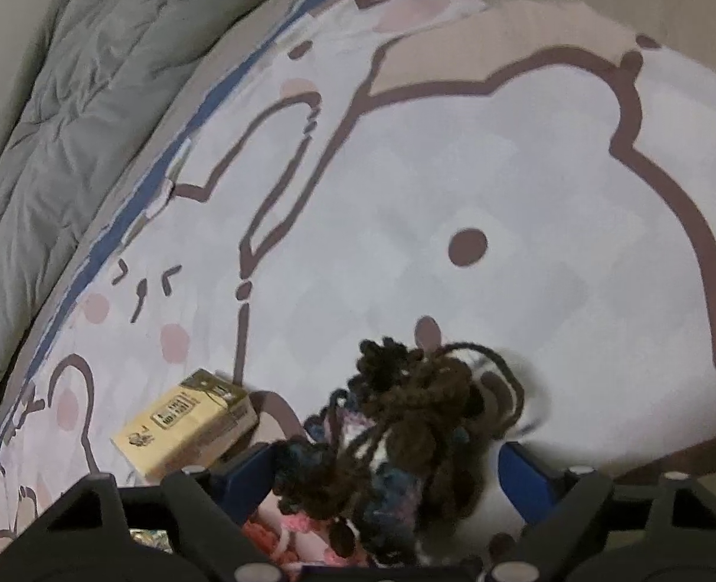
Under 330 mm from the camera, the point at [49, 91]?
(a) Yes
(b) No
b
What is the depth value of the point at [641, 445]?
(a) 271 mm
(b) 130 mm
b
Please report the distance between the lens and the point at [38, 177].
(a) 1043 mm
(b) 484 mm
b
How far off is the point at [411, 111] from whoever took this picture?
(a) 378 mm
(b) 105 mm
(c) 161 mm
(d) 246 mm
d
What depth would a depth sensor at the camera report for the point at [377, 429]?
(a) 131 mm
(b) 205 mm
a
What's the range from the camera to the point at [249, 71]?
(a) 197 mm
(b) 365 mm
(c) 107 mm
b
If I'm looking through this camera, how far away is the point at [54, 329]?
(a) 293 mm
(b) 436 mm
b
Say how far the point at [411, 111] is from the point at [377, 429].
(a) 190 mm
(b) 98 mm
a
